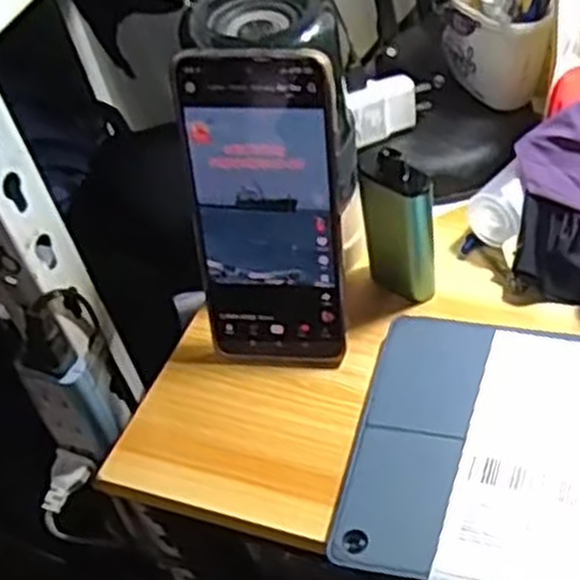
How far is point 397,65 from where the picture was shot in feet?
1.851

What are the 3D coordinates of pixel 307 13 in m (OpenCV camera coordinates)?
(0.011, -0.137, 0.452)

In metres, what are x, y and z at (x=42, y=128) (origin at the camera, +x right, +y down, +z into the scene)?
(-0.182, -0.116, 0.686)

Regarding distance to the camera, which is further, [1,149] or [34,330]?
[34,330]

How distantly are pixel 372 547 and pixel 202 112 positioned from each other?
227 mm

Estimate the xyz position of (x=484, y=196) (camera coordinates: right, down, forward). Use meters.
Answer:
(0.118, -0.055, 0.508)

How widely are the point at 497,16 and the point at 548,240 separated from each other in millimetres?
134

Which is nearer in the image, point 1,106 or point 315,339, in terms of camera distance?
point 1,106

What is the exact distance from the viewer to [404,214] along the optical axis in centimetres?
46.8

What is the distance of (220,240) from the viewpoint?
0.465m

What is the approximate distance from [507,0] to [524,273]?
0.541ft

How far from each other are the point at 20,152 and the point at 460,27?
0.973ft

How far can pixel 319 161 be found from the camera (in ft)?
1.417

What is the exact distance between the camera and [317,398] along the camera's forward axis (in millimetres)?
472

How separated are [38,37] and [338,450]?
0.420 m

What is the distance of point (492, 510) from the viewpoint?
1.266 ft

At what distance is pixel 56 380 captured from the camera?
47.4cm

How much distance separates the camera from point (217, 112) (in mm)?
434

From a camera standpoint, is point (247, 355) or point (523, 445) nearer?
point (523, 445)

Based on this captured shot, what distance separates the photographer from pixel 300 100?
1.380 ft

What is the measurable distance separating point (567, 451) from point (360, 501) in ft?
0.353
